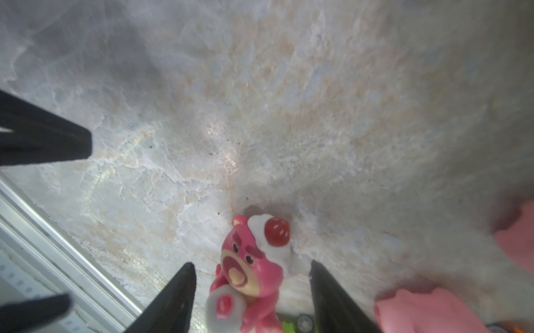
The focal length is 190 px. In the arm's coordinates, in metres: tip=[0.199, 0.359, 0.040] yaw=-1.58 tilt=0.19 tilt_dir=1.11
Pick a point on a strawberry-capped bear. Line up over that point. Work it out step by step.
Strawberry-capped bear: at (256, 252)
Spot straight below the gripper: (251, 272)
Error right in the image ≈ 0.003 m
Error up in the image ≈ 0.015 m
Image right, in the arm's axes = (cos(yaw), sin(yaw)) = (cos(-1.58), sin(-1.58)) = (-0.009, -1.000)
Image up, in the arm's axes = (-sin(yaw), cos(yaw)) = (1.000, -0.009)
Move = error right * image right + error up * image up = 0.003 * (-0.009, -1.000) + 0.015 * (1.000, -0.009) = (0.015, -0.003) m
Goal = tip + move = (0.199, 0.359) + (0.015, -0.003) = (0.214, 0.356) m
Distance to move = sqrt(0.015^2 + (-0.003)^2) = 0.015 m
Lined up before the move (within 0.02 m)? 0.015 < 0.02, so yes
